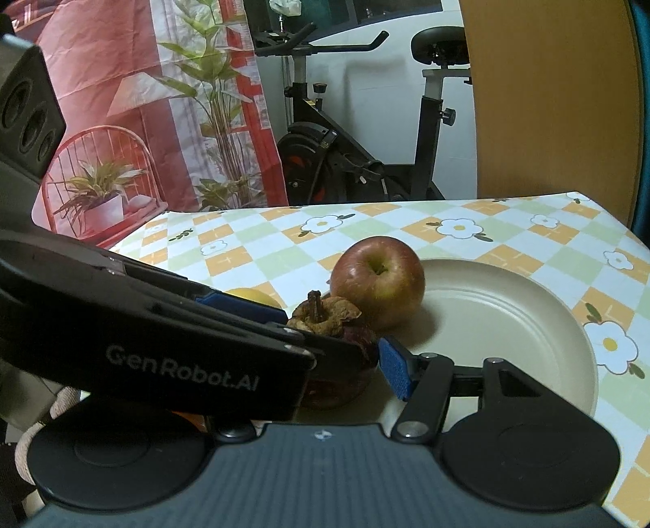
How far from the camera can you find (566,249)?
0.829 feet

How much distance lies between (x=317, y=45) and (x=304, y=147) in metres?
0.589

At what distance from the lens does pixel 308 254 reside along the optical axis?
34.6 centimetres

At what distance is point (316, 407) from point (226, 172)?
109.2cm

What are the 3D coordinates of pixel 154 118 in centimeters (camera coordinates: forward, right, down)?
(81.3, -56.5, -49.9)

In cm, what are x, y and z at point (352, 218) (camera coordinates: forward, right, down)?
(40.9, 4.0, -6.6)

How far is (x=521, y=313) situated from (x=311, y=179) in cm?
116.0

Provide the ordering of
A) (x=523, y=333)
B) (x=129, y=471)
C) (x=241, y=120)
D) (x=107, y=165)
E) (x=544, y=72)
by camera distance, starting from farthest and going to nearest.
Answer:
(x=241, y=120)
(x=107, y=165)
(x=544, y=72)
(x=523, y=333)
(x=129, y=471)

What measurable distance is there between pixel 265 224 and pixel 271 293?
7.36 inches

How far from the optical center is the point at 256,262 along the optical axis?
35.0 centimetres

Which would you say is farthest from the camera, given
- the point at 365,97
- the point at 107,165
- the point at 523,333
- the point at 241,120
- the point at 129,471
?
the point at 365,97

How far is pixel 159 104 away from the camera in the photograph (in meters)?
0.810

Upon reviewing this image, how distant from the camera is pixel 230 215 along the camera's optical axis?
0.523 meters

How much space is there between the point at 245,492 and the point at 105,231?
1050 mm

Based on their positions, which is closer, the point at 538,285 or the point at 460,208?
the point at 538,285

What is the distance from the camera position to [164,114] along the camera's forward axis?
836 millimetres

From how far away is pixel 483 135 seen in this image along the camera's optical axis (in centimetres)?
45.2

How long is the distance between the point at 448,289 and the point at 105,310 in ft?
0.769

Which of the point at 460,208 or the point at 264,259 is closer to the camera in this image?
the point at 264,259

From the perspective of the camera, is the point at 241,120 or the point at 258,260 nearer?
the point at 258,260

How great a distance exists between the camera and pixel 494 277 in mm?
217

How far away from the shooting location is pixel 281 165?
4.015ft

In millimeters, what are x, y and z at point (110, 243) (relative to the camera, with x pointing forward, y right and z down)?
(828, -705, -78)
